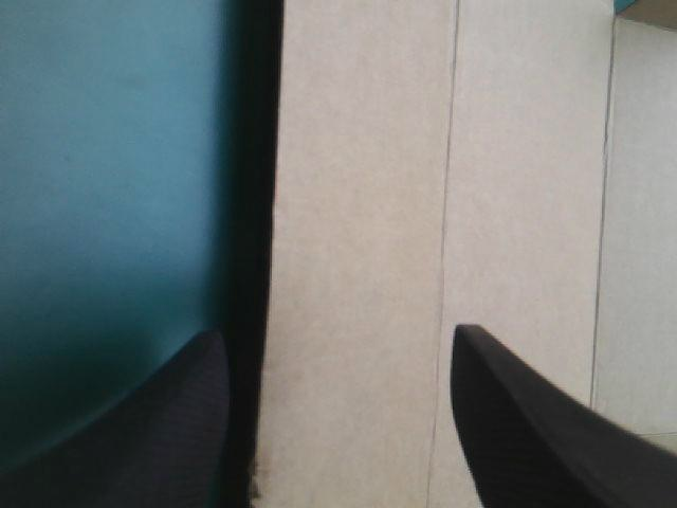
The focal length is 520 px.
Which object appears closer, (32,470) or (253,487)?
(32,470)

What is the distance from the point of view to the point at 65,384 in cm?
12.1

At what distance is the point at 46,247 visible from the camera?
0.117 m

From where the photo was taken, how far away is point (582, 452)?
0.069 m

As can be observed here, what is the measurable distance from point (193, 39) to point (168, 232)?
52mm

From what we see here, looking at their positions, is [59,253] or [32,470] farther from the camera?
[59,253]

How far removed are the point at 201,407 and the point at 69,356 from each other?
42 millimetres

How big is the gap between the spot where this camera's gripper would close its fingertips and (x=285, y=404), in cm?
4.8

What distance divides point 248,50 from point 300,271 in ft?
0.221

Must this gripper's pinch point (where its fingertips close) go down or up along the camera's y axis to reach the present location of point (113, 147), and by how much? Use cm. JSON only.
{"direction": "up", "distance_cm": 5.1}

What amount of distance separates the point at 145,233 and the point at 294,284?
48 mm

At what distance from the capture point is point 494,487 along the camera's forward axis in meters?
0.095

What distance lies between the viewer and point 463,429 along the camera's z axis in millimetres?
111

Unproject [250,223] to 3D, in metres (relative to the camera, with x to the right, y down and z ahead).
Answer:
(-0.025, -0.001, 0.153)

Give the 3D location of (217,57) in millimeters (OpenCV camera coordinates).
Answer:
(-32, -47, 145)

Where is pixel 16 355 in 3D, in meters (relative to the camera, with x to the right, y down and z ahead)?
(-0.069, 0.027, 0.114)

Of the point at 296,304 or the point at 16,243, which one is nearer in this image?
the point at 16,243

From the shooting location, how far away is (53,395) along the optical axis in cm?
11.9

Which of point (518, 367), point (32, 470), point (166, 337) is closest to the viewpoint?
point (32, 470)

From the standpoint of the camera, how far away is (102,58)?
0.410ft

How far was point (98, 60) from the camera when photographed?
125 mm

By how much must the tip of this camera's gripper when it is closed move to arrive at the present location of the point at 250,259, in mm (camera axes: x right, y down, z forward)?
(-26, -22, 34)

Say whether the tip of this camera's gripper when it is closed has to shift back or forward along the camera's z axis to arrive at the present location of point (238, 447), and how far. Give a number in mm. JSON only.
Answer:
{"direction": "forward", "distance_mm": 36}

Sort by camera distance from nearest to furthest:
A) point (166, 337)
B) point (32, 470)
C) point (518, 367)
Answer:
1. point (32, 470)
2. point (518, 367)
3. point (166, 337)

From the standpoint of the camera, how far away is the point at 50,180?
0.117 metres

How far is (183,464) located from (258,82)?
0.344ft
